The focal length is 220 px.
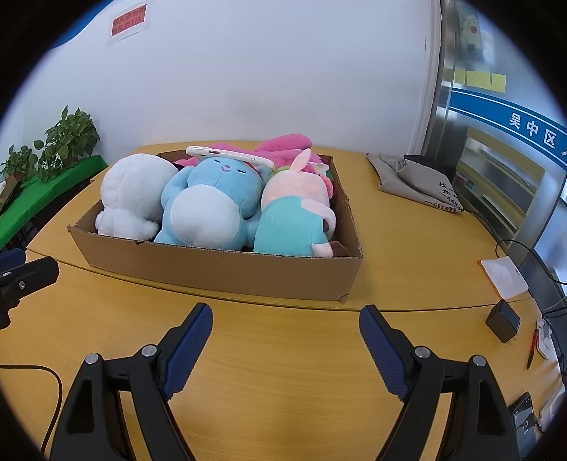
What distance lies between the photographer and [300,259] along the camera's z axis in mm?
232

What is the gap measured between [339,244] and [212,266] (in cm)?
14.8

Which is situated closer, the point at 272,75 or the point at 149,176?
the point at 149,176

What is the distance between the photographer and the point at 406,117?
0.787 m

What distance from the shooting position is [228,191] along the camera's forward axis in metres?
0.292

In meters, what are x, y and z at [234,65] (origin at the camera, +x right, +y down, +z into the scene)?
(-0.203, -0.690, 0.713)

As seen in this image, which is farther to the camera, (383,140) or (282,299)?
(383,140)

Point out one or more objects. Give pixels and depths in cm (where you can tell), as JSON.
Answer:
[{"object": "black cube", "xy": [503, 319]}, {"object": "grey bag", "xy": [416, 181], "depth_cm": 58.2}, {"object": "white card", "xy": [504, 278]}]

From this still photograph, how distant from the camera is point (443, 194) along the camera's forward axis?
0.562 m

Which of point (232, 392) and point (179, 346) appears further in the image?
point (232, 392)

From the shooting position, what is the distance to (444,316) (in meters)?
0.259

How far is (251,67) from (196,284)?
2.852ft

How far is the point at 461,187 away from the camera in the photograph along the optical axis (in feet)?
2.206

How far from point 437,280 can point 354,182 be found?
386 mm

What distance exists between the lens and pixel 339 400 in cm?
17.6

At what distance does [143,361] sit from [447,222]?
67.4 centimetres

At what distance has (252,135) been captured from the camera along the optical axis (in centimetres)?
90.7

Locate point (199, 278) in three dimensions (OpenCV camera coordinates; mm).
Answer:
(-108, 60, 266)
